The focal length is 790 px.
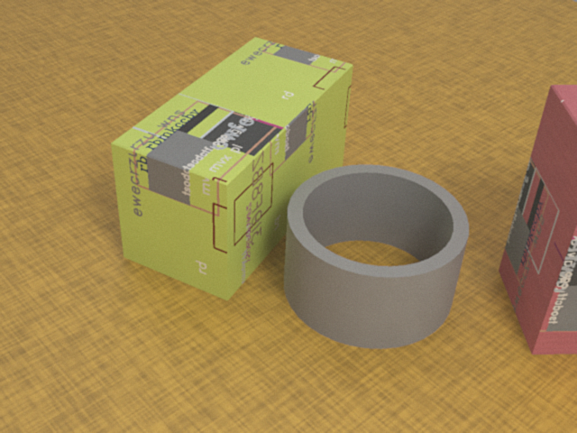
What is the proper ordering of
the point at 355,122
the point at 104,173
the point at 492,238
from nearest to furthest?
the point at 492,238 < the point at 104,173 < the point at 355,122

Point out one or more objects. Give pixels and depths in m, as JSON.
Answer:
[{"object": "box", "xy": [229, 163], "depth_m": 0.377}]

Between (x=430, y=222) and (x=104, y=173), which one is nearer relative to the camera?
(x=430, y=222)

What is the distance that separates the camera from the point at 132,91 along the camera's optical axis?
0.579 metres

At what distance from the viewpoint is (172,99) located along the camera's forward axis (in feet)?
1.386

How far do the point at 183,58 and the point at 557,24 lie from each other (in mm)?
338

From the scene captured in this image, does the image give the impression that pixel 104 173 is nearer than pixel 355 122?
Yes

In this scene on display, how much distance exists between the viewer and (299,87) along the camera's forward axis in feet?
1.439

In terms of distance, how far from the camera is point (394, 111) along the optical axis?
22.56 inches

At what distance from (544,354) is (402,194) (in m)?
0.111

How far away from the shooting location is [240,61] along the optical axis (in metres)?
0.460

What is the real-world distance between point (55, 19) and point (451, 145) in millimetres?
356

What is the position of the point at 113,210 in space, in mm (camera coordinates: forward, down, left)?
(468, -3, 104)

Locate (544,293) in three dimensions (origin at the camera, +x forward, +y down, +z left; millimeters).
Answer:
(375, 37, -122)

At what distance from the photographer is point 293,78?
447mm

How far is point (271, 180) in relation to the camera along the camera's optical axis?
41.1 cm

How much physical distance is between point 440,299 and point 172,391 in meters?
0.136

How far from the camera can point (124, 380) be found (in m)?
0.368
